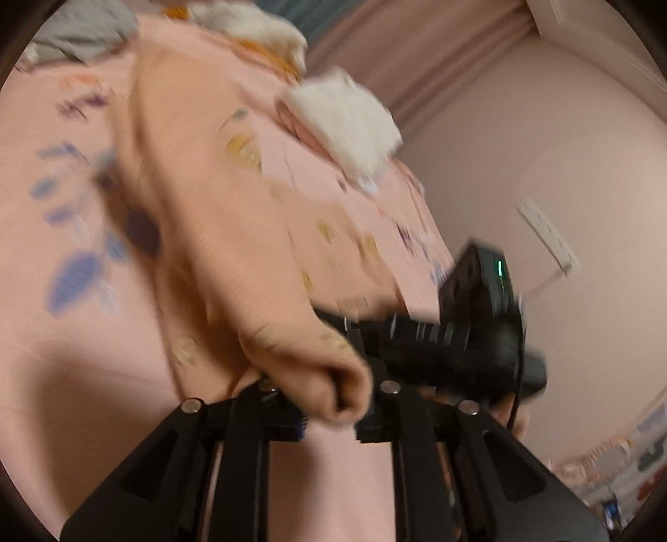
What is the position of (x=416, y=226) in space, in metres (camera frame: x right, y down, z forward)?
(0.231, -0.130, 0.679)

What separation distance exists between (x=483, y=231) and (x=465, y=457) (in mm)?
1277

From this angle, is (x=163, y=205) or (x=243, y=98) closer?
(x=163, y=205)

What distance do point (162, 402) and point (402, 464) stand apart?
0.301 ft

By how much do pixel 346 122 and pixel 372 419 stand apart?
0.52 meters

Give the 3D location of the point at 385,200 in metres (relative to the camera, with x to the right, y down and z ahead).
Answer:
(0.128, -0.180, 0.609)

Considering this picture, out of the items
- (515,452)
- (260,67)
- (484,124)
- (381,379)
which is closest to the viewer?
(515,452)

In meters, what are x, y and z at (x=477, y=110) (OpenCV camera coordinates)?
(0.889, -1.003, 1.158)

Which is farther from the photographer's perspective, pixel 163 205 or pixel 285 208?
pixel 285 208

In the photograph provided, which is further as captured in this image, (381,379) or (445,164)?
(445,164)

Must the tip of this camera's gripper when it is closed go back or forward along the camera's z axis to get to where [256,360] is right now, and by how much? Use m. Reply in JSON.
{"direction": "back", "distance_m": 0.046}

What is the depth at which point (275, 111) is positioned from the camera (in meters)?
0.43

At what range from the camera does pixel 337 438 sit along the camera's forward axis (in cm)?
12.2

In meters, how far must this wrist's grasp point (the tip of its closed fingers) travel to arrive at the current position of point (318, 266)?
0.09

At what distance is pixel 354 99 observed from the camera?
471mm

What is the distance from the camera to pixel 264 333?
8.0 centimetres

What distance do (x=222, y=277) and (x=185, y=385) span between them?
55mm

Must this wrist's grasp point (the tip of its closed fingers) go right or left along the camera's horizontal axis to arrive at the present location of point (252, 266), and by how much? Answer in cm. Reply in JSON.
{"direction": "left", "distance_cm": 3.1}

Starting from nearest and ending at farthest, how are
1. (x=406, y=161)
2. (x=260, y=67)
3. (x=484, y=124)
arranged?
1. (x=260, y=67)
2. (x=484, y=124)
3. (x=406, y=161)

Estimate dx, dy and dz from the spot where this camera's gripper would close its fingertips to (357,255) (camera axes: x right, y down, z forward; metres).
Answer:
(0.025, -0.052, 0.132)

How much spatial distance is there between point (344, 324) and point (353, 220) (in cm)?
26.5

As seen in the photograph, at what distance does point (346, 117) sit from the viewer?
0.46m

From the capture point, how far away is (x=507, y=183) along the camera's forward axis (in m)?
1.01

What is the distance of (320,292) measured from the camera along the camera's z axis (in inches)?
7.67

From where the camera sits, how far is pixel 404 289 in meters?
0.34

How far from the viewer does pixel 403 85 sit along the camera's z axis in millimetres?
1158

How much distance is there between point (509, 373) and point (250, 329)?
0.403ft
